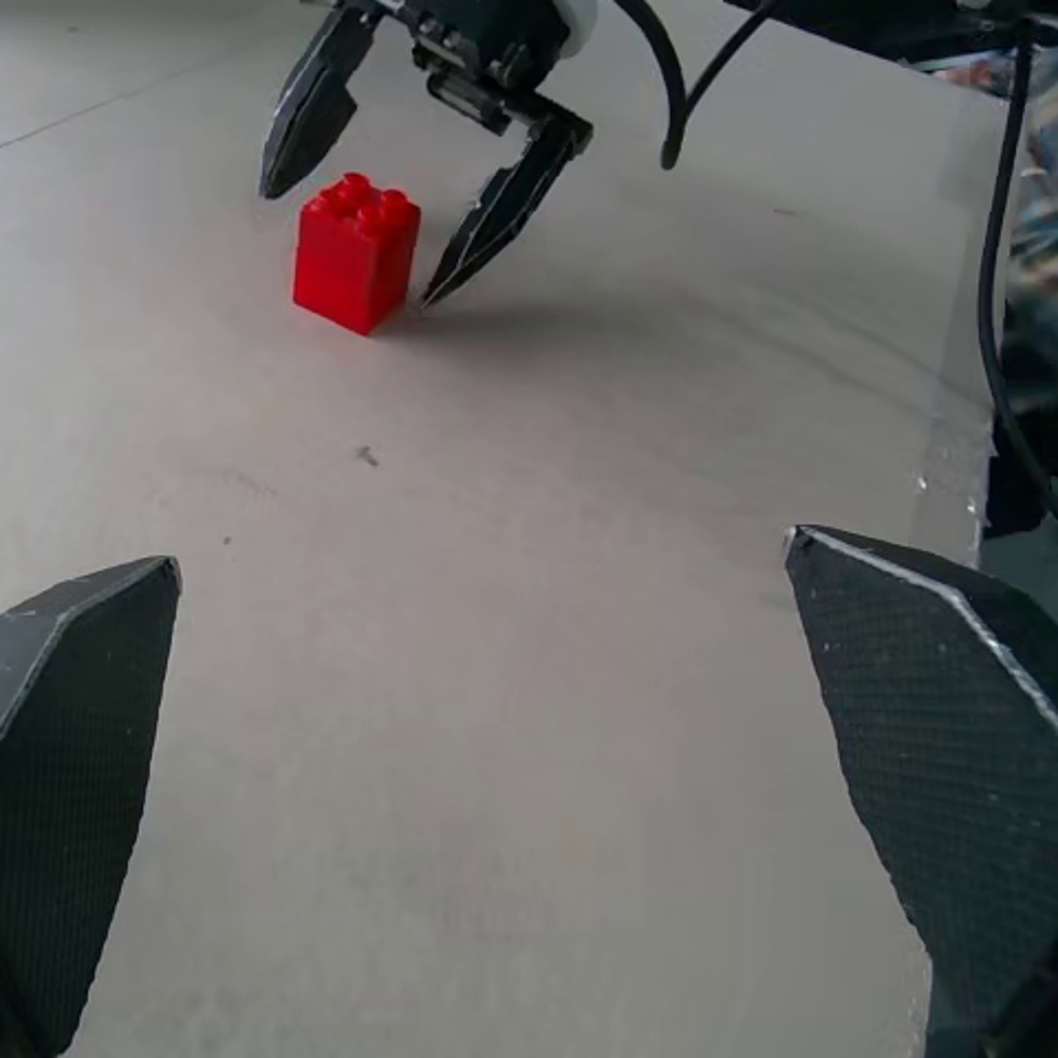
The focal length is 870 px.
How much jaw opening does the far-off red cube require? Answer in a sentence.
I'd estimate 3.8 cm.
